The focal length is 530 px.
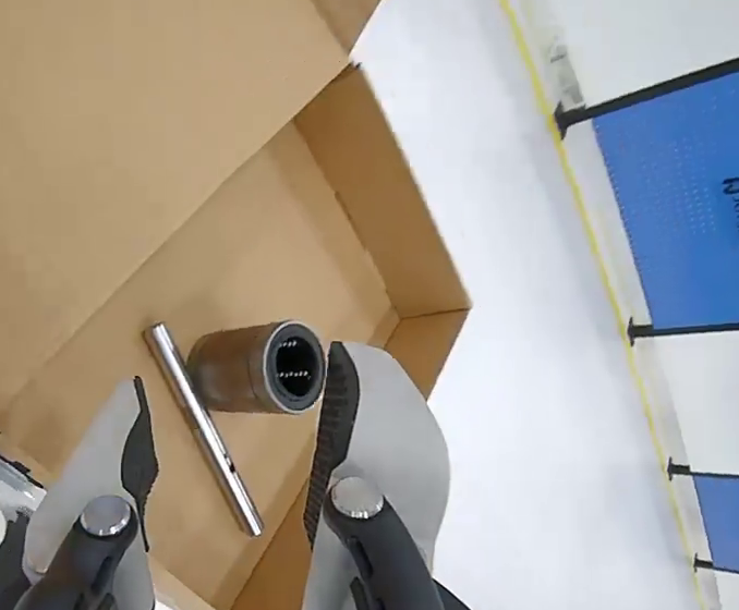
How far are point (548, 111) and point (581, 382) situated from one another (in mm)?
1203

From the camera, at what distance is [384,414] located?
0.343ft

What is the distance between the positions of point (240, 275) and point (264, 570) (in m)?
0.194

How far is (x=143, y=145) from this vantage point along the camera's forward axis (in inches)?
9.23

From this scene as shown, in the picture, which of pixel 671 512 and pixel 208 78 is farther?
pixel 671 512

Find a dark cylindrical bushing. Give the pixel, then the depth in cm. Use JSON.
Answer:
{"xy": [255, 367], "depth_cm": 26.9}

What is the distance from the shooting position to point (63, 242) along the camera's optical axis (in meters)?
0.198

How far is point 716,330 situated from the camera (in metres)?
3.069

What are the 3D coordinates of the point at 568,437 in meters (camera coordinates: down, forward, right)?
(0.585, 2.447, 0.831)

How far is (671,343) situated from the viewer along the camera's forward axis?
3.188 m

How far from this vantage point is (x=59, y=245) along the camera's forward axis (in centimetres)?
19.6

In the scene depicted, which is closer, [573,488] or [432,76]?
[432,76]

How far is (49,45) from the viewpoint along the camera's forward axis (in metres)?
0.212

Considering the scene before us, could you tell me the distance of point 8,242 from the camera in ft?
0.596

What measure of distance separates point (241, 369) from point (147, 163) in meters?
0.111

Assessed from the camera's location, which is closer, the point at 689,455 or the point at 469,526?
the point at 469,526

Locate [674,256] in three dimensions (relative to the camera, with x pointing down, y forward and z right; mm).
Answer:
(-227, 3026, 1492)

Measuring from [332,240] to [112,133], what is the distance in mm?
210

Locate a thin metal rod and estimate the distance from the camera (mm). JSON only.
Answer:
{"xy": [204, 430], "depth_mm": 291}
